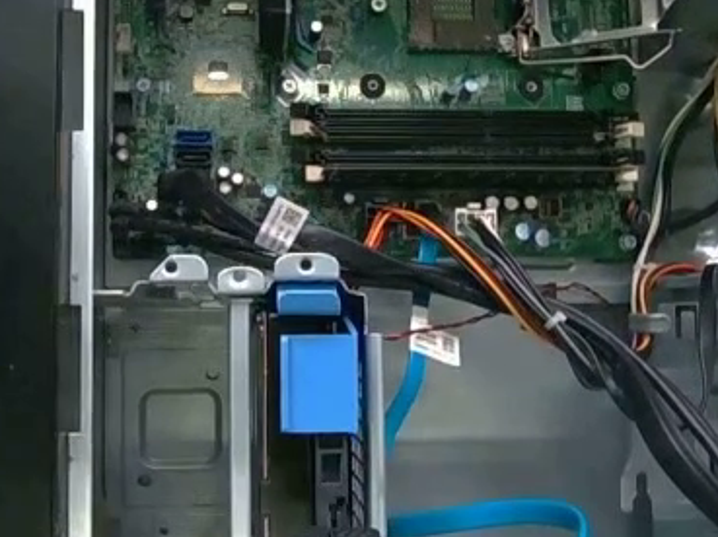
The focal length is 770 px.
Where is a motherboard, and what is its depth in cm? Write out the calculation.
Pixel: (327, 47)
Edge pixels: (115, 25), (627, 25)
Size in the image = 627 - 115 = 512 px
Physical size ≈ 23.8 cm
Distance from the camera = focal length · physical size / size in the image = 770 · 23.8 / 512 = 35.8 cm
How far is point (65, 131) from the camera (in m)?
0.195
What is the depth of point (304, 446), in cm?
21.0
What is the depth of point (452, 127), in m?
0.350
